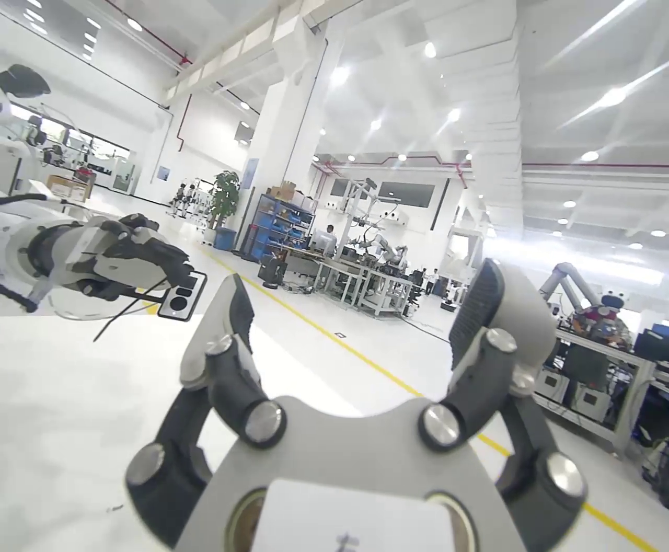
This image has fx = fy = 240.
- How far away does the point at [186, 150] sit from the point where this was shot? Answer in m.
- 6.170 meters, roughly.
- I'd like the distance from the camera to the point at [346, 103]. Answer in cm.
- The depth is 587.1 centimeters.
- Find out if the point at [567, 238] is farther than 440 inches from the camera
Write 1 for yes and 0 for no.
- 0
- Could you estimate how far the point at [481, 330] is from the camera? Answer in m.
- Close to 0.077 meters.
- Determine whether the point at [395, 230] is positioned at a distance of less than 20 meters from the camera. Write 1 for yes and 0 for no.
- 1
